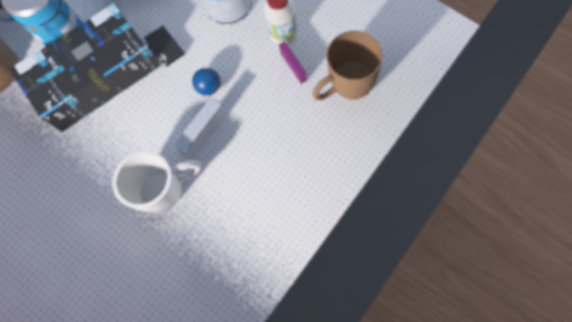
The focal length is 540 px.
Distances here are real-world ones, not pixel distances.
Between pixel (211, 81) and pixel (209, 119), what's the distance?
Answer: Around 61 millimeters.
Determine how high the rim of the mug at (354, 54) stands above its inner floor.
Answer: Around 79 millimeters.
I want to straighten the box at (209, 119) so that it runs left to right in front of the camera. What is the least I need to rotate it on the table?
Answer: Around 56 degrees.
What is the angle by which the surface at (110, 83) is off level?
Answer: Around 89 degrees.
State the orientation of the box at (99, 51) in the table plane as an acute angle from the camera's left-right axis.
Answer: Around 37 degrees.
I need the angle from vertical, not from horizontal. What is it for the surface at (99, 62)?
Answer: Around 90 degrees.
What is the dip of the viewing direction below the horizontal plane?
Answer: Around 73 degrees.
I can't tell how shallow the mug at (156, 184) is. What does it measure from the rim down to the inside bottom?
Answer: Around 69 millimeters.
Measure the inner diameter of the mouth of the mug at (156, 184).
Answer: Around 66 millimeters.
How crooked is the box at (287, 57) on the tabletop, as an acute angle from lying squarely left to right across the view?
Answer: Around 59 degrees.
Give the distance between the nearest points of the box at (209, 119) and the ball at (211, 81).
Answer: Around 17 millimeters.
